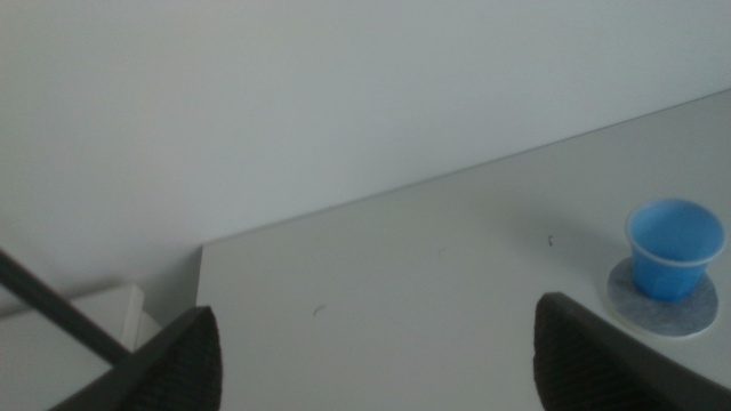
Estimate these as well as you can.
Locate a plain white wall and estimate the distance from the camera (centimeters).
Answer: x=286, y=103, 55 cm
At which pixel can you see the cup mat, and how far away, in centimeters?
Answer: x=661, y=314, 46 cm
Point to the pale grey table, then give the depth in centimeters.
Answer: x=434, y=298, 54 cm
